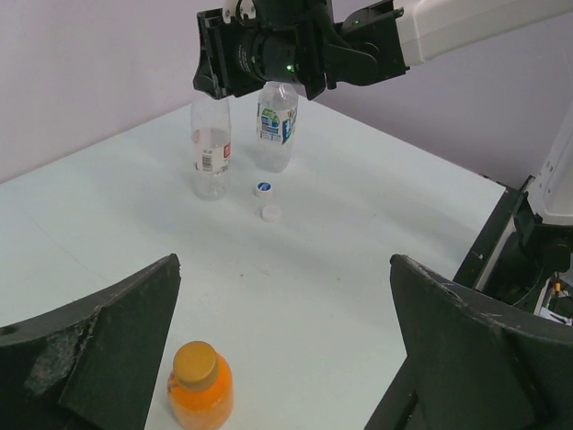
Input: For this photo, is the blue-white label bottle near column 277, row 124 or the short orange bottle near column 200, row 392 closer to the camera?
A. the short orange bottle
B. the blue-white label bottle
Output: A
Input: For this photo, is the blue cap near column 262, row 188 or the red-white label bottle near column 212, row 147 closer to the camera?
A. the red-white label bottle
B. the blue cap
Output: A
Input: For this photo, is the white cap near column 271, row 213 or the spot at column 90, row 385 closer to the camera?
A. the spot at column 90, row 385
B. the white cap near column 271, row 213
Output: A
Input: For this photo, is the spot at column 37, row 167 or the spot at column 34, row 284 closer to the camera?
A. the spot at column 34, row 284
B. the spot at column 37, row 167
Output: A
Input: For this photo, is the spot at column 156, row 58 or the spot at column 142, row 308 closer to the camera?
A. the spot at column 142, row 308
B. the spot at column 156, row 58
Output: A
